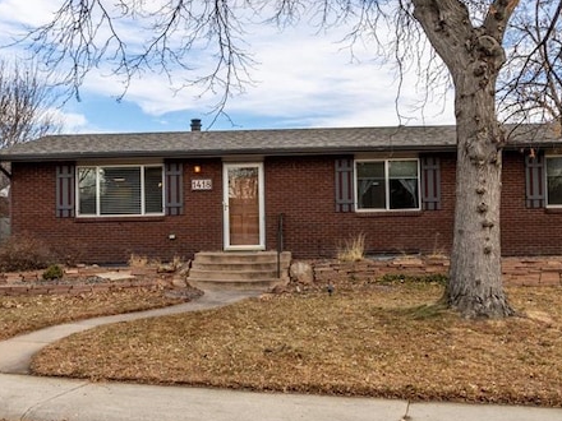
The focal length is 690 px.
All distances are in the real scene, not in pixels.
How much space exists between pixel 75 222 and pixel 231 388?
10965mm

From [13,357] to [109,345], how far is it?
1.00 metres

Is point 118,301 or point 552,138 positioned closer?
point 118,301

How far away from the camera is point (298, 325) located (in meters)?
8.87

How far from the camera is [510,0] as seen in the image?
341 inches

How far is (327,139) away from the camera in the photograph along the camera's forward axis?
646 inches

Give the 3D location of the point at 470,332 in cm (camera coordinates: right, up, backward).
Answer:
(218, -140, -789)

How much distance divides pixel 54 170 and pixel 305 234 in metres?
6.07

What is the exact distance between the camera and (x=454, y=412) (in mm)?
5383

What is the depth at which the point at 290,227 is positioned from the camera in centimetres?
1588

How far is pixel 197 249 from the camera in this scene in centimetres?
1604

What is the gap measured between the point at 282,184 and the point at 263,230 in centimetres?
115

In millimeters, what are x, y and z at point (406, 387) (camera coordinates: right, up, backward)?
(1088, -1523, -5965)

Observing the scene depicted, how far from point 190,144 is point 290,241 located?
3.39 metres

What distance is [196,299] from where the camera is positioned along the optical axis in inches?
488

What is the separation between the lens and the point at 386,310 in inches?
381

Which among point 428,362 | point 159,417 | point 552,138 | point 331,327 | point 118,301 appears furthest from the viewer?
point 552,138

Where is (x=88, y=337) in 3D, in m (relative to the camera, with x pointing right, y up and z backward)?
(-2.31, -1.53, -8.44)

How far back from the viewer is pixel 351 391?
5.96 metres

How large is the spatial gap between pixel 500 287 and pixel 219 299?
17.7 ft

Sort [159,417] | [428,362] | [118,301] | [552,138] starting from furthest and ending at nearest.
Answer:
[552,138] → [118,301] → [428,362] → [159,417]

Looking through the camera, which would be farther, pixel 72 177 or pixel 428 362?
pixel 72 177

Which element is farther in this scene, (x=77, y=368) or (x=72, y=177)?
(x=72, y=177)
